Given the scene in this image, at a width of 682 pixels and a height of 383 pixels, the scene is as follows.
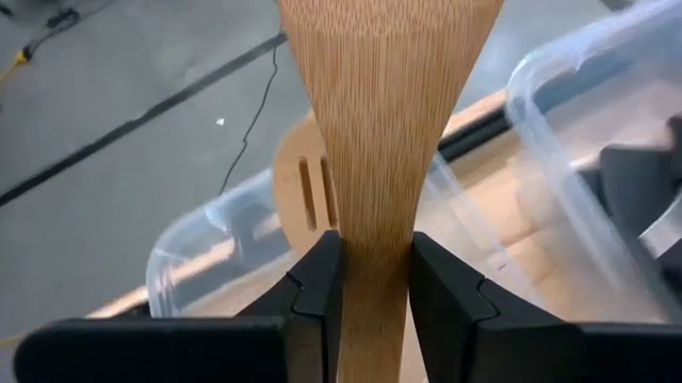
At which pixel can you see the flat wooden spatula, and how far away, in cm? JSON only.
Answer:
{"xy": [375, 138], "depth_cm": 8.1}

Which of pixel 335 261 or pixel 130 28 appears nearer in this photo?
pixel 335 261

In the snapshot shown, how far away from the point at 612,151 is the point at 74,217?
6.818 feet

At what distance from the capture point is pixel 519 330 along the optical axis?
4.9 centimetres

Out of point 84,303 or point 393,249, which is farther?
point 84,303

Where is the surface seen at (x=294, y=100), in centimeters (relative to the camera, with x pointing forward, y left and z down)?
(155.3, 22.0, -42.6)

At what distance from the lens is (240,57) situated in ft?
5.771

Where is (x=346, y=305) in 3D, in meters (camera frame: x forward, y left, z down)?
(0.100, -0.001, 0.032)

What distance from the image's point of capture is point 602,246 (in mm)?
285

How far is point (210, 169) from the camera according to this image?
1544 millimetres

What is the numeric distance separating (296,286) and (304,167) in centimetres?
12.7

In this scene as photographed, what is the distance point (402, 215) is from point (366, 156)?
0.063 feet

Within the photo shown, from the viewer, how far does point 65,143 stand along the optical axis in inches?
74.42

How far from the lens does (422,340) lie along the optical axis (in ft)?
0.290

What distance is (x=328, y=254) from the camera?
8.8 centimetres

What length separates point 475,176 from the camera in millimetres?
333

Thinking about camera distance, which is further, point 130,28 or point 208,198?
point 130,28

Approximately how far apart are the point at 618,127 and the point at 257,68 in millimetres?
1635
